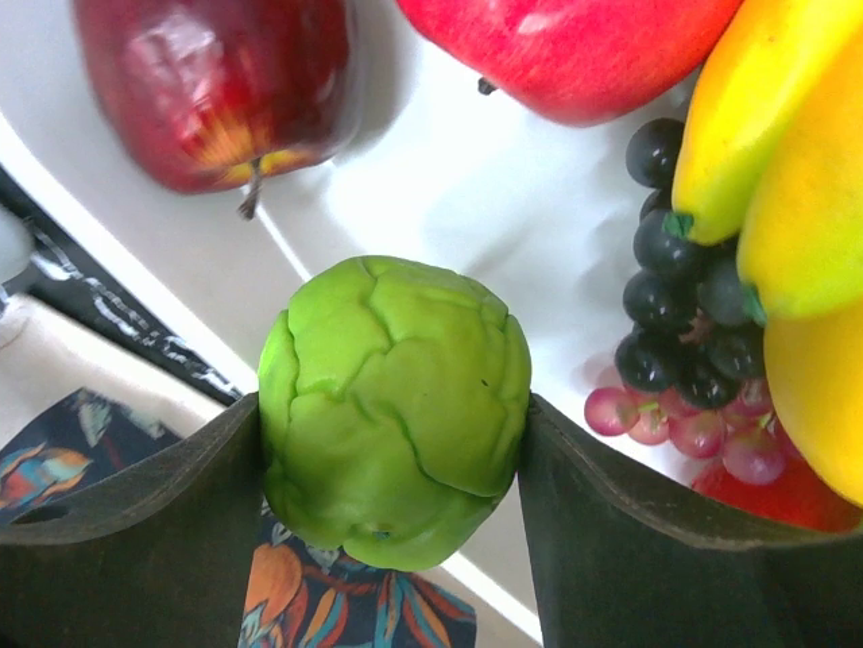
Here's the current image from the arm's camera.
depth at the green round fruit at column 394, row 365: 11.6 centimeters
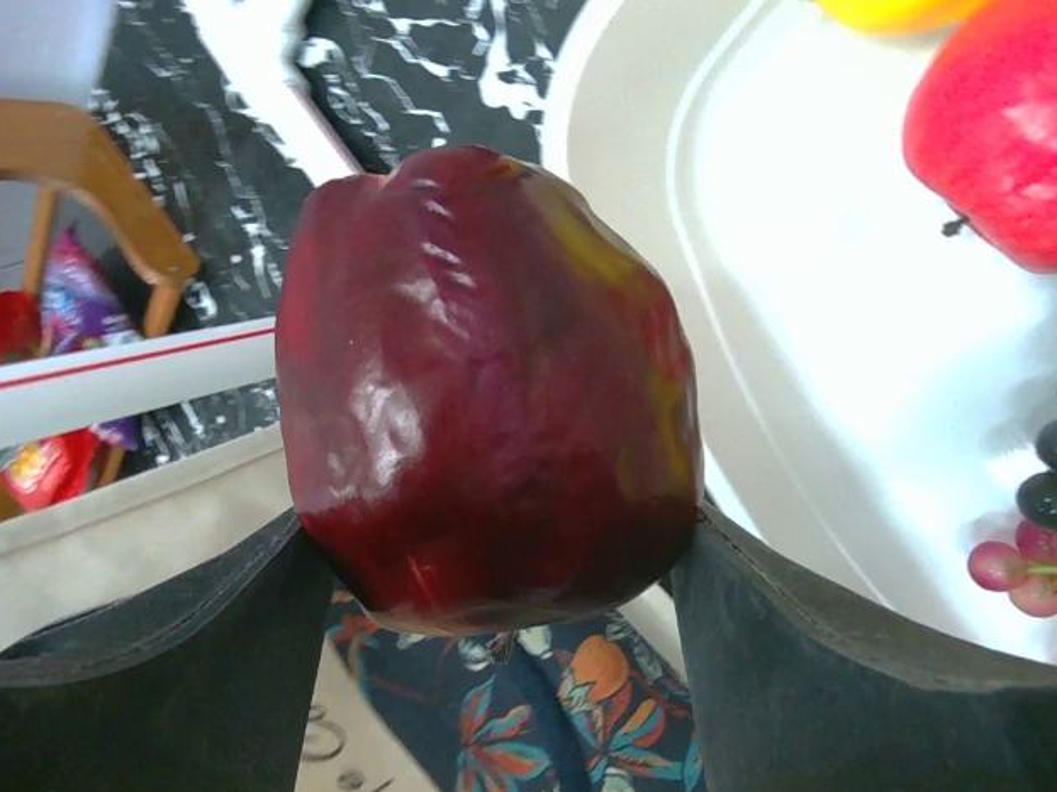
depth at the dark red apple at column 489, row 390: 9.9 centimeters
